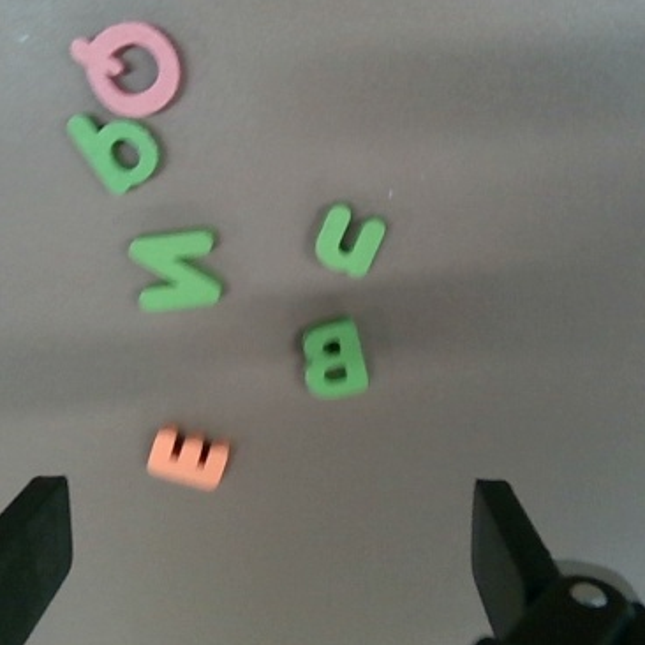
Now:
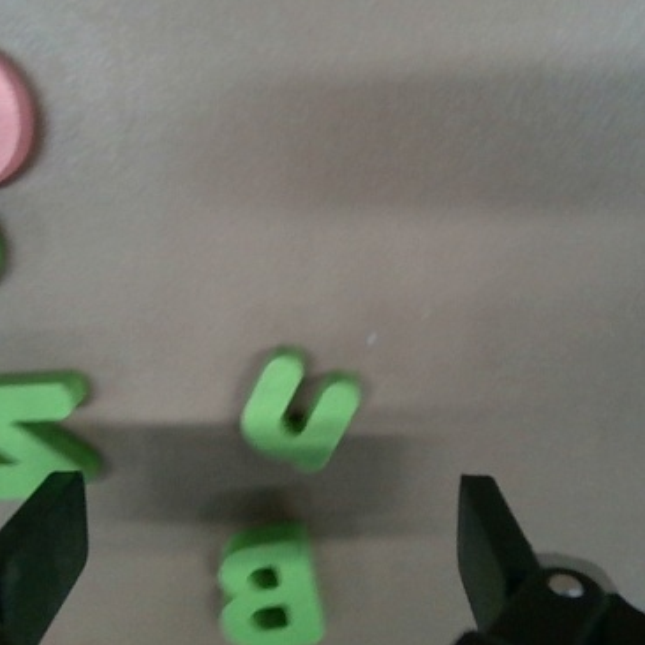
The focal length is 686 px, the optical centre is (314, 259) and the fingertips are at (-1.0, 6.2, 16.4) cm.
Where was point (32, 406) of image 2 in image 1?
[186, 247]
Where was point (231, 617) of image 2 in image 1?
[311, 375]
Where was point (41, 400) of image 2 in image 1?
[191, 243]
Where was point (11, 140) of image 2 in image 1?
[174, 83]
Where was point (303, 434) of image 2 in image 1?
[352, 253]
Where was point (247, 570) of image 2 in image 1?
[320, 343]
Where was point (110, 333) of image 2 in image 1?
[231, 200]
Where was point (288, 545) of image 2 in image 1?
[345, 324]
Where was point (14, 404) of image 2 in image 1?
[175, 247]
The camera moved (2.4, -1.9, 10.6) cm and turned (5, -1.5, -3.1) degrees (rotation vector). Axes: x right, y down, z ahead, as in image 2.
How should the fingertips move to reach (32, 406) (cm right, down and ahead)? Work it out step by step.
In image 1: (186, 247)
Lens distortion: small
Corrected for the turn = (186, 247) rotated by (-5, 1.5, 3.1) degrees = (203, 300)
Disparity in x = 203 - 32 = 171 px
Pixels from centre = 203 - 314 = -111 px
Depth = (focal length * move right - pixels from centre * move ahead) / disparity = (686 * 2.4 - (-111) * 10.6) / 171 = (1646.4 - (-1176.6)) / 171 = 2823 / 171 = 16.5 cm
Right of the camera = (x - centre x) * depth / focal length = (32 - 314) * 16.5 / 686 = -6.8 cm
Down from the camera = (y - centre y) * depth / focal length = (406 - 259) * 16.5 / 686 = 3.5 cm
From the fingertips = (right, down, depth) - fingertips = (-6.8, 3.5, 16.5) - (-1.0, 6.2, 16.4) = (-5.8, -2.7, 0.1) cm
Between the fingers? no
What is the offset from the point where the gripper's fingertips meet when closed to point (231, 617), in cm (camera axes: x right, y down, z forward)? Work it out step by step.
In image 1: (311, 375)
Lens distortion: small
Corrected for the turn = (311, 375) rotated by (-5, 1.5, 3.1) degrees = (321, 438)
Disparity in y = 438 - 617 = -179 px
Pixels from centre = 438 - 259 = 179 px
Depth = (focal length * move down - pixels from centre * move ahead) / disparity = (686 * (-1.9) - 179 * 10.6) / (-179) = (-1303.4 - 1897.4) / (-179) = -3200.8 / (-179) = 17.9 cm
Right of the camera = (x - centre x) * depth / focal length = (231 - 314) * 17.9 / 686 = -2.2 cm
Down from the camera = (y - centre y) * depth / focal length = (617 - 259) * 17.9 / 686 = 9.3 cm
From the fingertips = (right, down, depth) - fingertips = (-2.2, 9.3, 17.9) - (-1.0, 6.2, 16.4) = (-1.2, 3.1, 1.5) cm
Between the fingers? no
